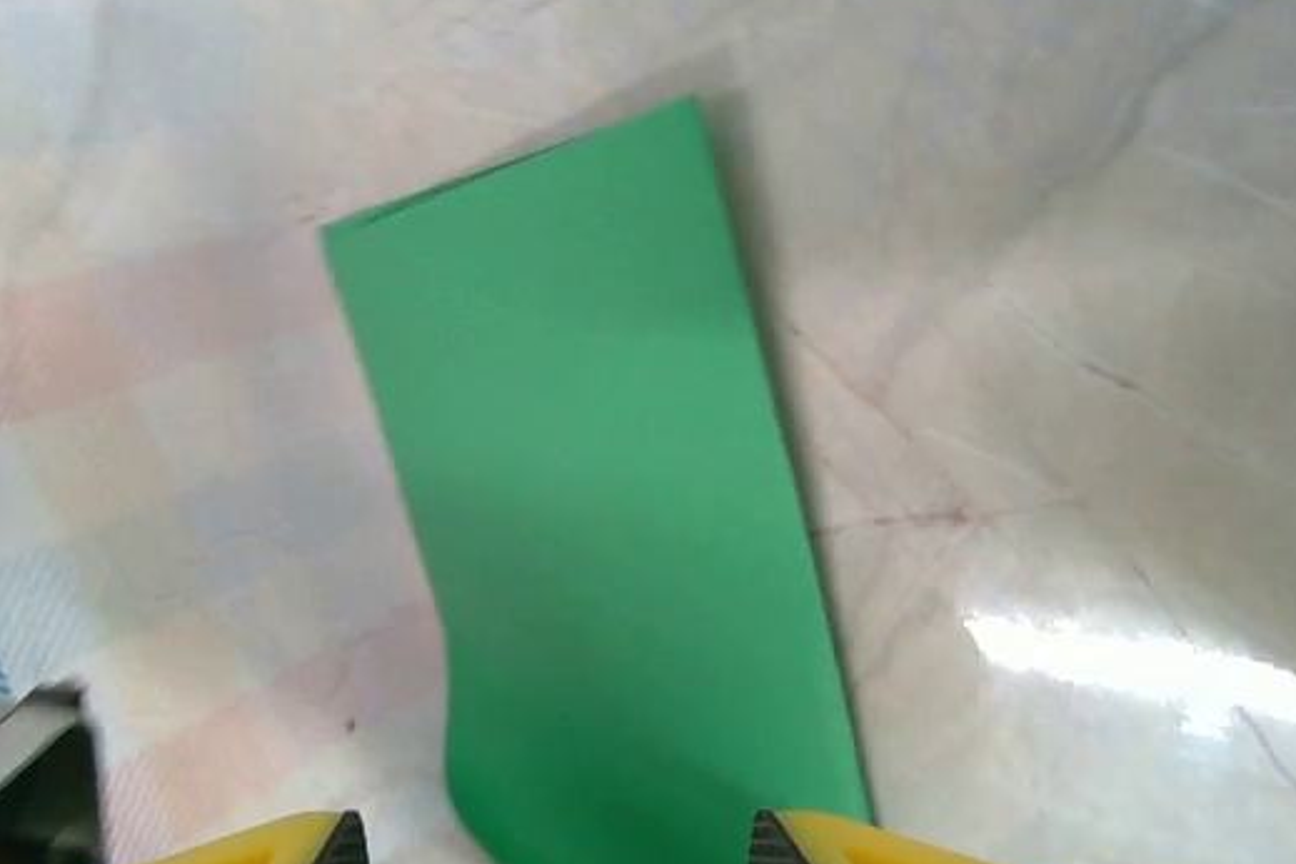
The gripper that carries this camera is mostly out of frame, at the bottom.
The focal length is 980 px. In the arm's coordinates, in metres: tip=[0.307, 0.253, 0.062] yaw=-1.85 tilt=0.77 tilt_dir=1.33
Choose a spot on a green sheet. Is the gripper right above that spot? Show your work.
Green sheet: at (558, 338)
Spot straight below the gripper: (848, 615)
Gap right in the picture: about -0.051 m
Gap up in the picture: about 0.026 m
Picture right, in the arm's axes = (cos(yaw), sin(yaw)) = (cos(-1.85), sin(-1.85)) = (-0.276, -0.961)
Picture up, in the arm's axes = (-sin(yaw), cos(yaw)) = (0.961, -0.276)
Move = gap right * picture right + gap up * picture up = -0.051 * (-0.276, -0.961) + 0.026 * (0.961, -0.276) = (0.039, 0.042) m
Goal = tip + move = (0.307, 0.253) + (0.039, 0.042) = (0.346, 0.295) m
Length of the move = sqrt(0.039^2 + 0.042^2) = 0.057 m
Lined up (within 0.02 m)? 0.057 >= 0.02, so no
